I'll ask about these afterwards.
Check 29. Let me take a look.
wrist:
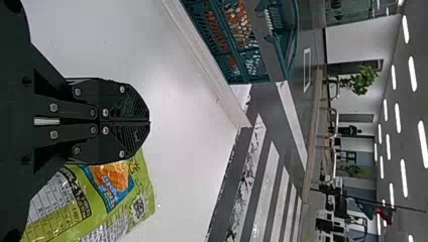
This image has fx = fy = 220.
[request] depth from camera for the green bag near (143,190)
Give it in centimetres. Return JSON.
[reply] {"result_cm": 33.6}
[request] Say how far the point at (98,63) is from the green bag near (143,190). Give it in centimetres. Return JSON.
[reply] {"result_cm": 19.3}
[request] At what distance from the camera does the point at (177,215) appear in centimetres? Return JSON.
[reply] {"result_cm": 41.3}
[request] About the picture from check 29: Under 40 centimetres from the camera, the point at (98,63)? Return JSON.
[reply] {"result": true}
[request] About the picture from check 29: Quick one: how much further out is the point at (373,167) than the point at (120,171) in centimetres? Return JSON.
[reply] {"result_cm": 1124.7}
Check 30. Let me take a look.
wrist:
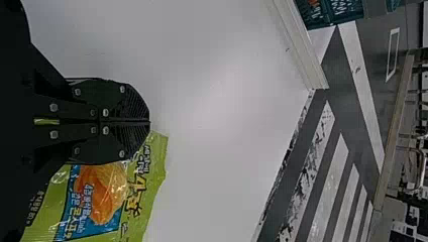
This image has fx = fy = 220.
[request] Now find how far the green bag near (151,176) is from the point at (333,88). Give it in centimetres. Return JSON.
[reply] {"result_cm": 285.9}
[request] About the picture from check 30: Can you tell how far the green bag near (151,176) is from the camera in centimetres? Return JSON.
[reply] {"result_cm": 23.5}
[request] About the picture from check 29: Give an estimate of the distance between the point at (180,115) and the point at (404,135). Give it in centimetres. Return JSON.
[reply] {"result_cm": 909.3}
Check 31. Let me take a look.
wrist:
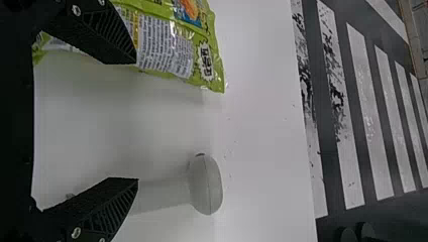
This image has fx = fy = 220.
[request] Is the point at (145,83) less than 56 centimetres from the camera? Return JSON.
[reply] {"result": true}
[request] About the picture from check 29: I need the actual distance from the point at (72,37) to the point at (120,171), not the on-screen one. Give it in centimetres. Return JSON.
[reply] {"result_cm": 17.7}
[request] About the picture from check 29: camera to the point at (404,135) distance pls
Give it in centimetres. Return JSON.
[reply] {"result_cm": 708.6}
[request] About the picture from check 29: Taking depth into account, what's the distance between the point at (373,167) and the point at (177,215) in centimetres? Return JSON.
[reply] {"result_cm": 1413.8}
